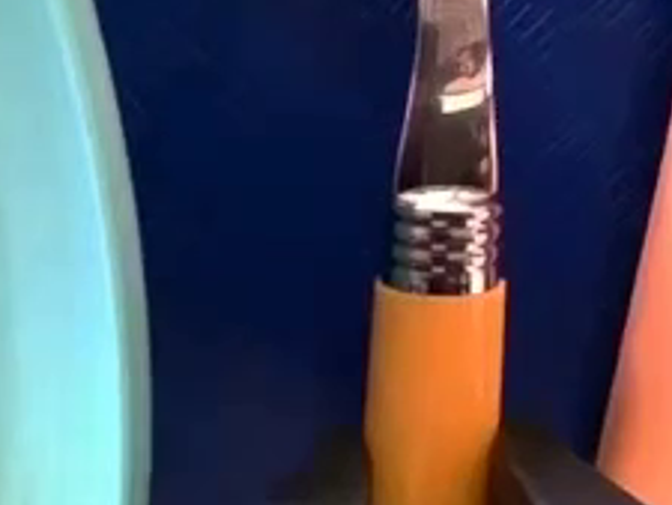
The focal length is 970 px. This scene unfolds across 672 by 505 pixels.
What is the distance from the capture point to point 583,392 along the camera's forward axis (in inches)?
4.77

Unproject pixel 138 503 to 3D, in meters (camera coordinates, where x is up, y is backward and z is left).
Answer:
(-0.029, -0.112, 0.023)

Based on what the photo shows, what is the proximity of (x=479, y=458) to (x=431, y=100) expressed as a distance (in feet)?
0.122

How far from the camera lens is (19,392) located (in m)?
0.107

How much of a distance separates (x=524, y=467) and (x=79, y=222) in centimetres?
5.1

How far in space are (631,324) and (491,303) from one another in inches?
0.96

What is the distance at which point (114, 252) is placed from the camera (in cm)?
10.2

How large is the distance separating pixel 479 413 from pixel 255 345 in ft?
0.099

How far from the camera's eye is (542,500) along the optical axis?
0.271 ft

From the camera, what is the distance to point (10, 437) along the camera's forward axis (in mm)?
109

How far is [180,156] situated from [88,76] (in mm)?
16

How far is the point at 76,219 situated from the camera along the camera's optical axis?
101 mm

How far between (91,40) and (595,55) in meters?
0.054

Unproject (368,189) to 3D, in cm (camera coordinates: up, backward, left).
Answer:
(0.7, -11.1, -0.4)

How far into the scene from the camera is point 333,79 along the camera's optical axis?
0.353 feet

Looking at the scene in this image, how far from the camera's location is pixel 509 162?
112 mm

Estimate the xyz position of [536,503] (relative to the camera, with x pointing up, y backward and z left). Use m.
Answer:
(-0.021, -0.082, -0.017)

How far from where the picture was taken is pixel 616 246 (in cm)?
11.6
